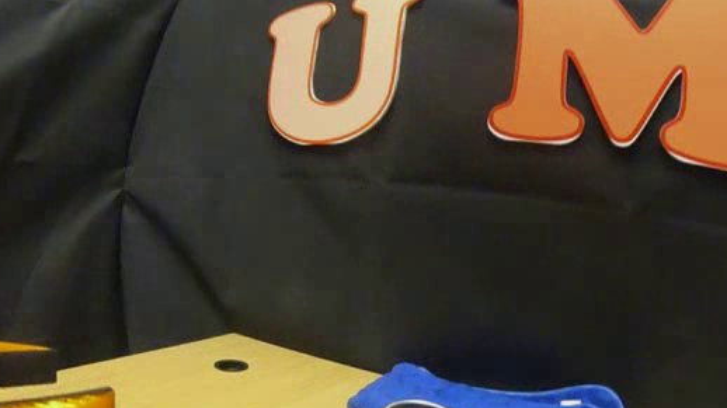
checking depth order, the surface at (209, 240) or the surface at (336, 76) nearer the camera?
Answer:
The surface at (336, 76)
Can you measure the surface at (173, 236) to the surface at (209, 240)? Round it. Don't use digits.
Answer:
Eleven centimetres
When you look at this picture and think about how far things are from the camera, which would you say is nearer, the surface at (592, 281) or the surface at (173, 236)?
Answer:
The surface at (592, 281)
